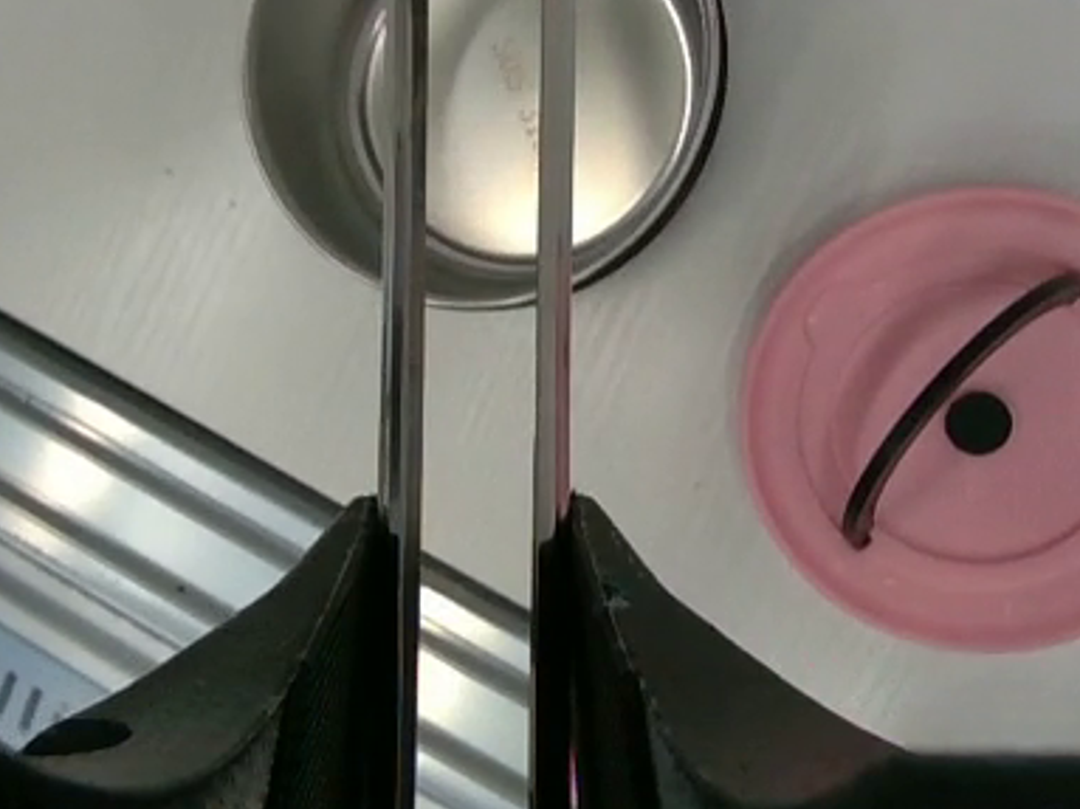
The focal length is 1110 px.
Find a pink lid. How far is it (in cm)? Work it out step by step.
Location: (1047, 503)
Edges: (992, 190), (992, 649)
Apparent size = 649 − 190 = 459 px
Real size ≈ 12.2 cm
Depth = focal length × real size ÷ apparent size = 1110 × 12.2 ÷ 459 = 29.5 cm
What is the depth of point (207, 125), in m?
0.350
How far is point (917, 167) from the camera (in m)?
0.299
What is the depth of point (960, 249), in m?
0.284
